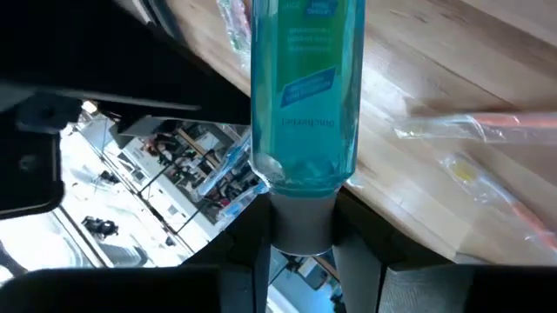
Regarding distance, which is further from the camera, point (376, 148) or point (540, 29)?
point (376, 148)

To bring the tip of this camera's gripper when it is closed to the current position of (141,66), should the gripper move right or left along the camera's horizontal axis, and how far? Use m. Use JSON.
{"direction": "left", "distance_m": 0.048}

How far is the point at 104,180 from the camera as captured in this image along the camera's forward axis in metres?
3.172

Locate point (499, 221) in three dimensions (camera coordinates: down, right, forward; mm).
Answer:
(62, 220, 279)

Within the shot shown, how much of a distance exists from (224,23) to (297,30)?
0.375 meters

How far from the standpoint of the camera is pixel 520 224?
0.853ft

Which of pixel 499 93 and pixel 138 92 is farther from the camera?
pixel 499 93

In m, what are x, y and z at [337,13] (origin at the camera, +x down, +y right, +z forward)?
(-0.039, 0.015, 0.075)

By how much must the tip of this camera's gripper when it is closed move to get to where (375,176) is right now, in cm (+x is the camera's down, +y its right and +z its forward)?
(0.6, 13.1, 30.8)

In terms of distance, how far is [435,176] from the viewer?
30.2 centimetres

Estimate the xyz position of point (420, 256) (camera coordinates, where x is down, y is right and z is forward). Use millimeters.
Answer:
(21, 30, 60)

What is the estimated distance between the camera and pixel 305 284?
11.190 feet

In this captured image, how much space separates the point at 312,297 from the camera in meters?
3.396

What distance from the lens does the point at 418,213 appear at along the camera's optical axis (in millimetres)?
410

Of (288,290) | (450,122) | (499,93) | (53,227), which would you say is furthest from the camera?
(288,290)

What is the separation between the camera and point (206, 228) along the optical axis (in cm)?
319.3

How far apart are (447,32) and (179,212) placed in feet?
10.903

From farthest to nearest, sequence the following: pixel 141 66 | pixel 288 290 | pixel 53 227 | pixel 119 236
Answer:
pixel 288 290
pixel 119 236
pixel 53 227
pixel 141 66

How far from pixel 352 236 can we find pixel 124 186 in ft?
11.792

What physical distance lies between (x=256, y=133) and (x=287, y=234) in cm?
3.3

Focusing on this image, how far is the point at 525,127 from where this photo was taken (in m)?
0.182

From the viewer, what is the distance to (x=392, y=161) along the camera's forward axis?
35.0cm

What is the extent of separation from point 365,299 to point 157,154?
11.395ft

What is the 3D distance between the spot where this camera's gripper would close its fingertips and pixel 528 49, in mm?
150

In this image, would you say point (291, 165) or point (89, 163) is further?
point (89, 163)

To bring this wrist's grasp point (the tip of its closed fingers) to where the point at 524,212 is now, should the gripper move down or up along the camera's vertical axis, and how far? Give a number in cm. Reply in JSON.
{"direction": "down", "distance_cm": 2.8}

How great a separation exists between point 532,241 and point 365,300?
0.296 m
